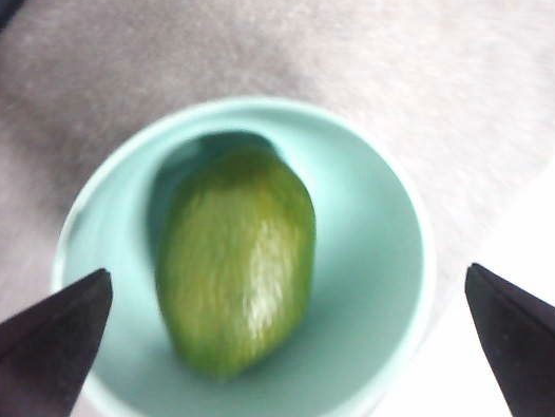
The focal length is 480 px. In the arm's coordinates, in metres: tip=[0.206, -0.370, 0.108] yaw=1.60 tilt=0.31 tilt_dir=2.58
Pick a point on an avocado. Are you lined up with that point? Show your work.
Avocado: at (235, 258)
Where the gripper would land: (274, 241)
Offset right in the image ≈ -0.012 m
Offset up in the image ≈ -0.005 m
Image right, in the arm's axes = (cos(yaw), sin(yaw)) = (cos(1.60), sin(1.60)) = (-0.029, 1.000)
Image up, in the arm's axes = (-sin(yaw), cos(yaw)) = (-1.000, -0.029)
Move = offset right * image right + offset up * image up = -0.012 * (-0.029, 1.000) + (-0.005) * (-1.000, -0.029) = (0.005, -0.012) m
Target = tip + move = (0.206, -0.370) + (0.005, -0.012) = (0.211, -0.382) m
Length of the move = sqrt(0.005^2 + (-0.012)^2) = 0.013 m
Lined up (within 0.02 m)? 0.013 < 0.02, so yes
